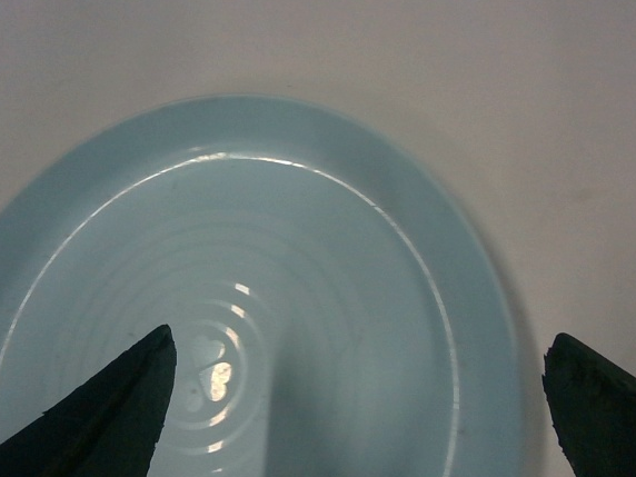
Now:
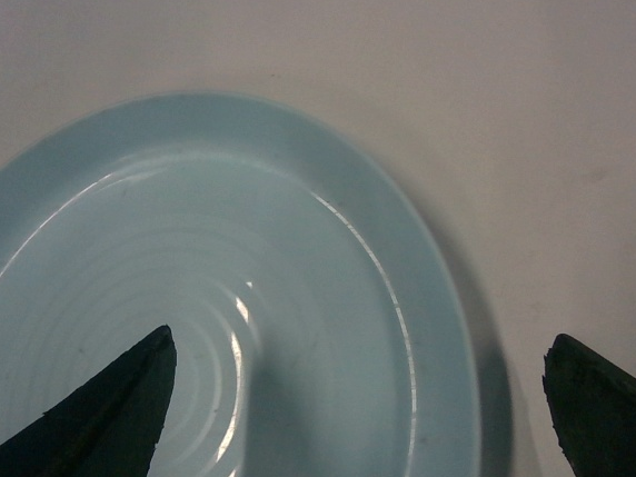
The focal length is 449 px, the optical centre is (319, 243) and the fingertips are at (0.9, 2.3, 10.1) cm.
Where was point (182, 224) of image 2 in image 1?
[223, 221]
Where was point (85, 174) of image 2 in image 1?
[127, 173]
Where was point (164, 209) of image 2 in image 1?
[204, 207]
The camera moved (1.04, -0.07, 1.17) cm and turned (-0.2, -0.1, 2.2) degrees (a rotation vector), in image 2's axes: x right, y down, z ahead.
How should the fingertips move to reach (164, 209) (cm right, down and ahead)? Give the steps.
In image 1: (204, 207)
Lens distortion: small
Without the rotation = (204, 207) rotated by (0.2, 0.1, -2.2) degrees = (203, 210)
Disparity in x = 203 - 164 = 39 px
Pixels from centre = 203 - 319 = -116 px
Depth = (focal length · move right - pixels from centre · move ahead) / disparity = (449 · 1.04 - (-116) · 1.17) / 39 = (466.96 - (-135.72)) / 39 = 602.68 / 39 = 15.5 cm
Right of the camera = (x - centre x) · depth / focal length = (164 - 319) · 15.5 / 449 = -5.4 cm
Down from the camera = (y - centre y) · depth / focal length = (209 - 243) · 15.5 / 449 = -1.2 cm
Offset = (right, down, depth) - fingertips = (-5.4, -1.2, 15.5) - (0.9, 2.3, 10.1) = (-6.3, -3.5, 5.4) cm
Would closing now pinch that exact spot? no
